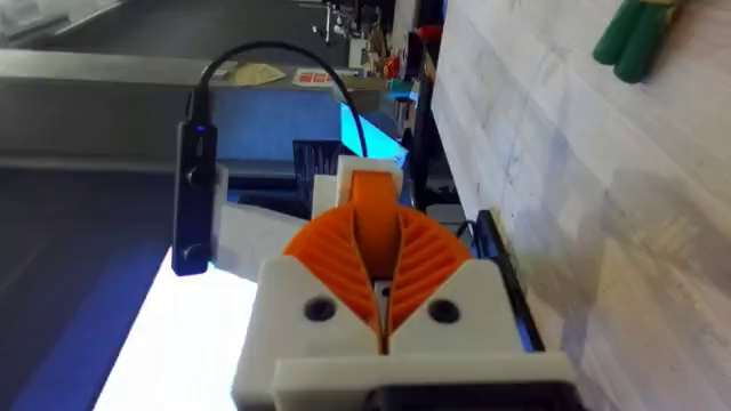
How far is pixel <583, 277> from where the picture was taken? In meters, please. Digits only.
0.260
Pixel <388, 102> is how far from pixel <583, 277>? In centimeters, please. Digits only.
129.6
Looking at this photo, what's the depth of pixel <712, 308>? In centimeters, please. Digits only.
16.8
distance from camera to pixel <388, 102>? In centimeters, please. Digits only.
149.2
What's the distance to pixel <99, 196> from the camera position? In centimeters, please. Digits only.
209.6
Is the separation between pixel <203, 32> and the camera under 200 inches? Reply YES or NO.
YES
